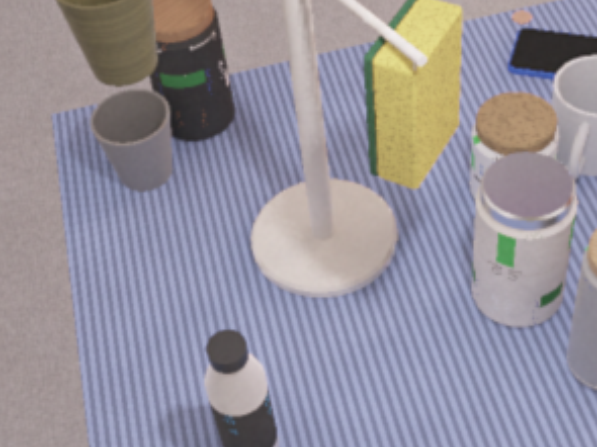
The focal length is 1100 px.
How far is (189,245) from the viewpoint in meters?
1.037

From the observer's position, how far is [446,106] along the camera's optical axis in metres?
0.753

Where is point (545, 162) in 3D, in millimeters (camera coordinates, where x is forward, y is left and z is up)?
(869, -194, 48)

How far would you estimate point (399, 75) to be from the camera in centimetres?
68.5

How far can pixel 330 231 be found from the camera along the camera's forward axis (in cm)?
100.3

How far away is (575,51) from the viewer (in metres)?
1.146

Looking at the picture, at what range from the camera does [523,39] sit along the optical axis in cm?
116.5

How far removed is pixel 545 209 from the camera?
83.9 centimetres

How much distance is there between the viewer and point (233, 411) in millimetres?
810

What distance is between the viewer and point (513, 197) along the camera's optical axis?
33.46 inches
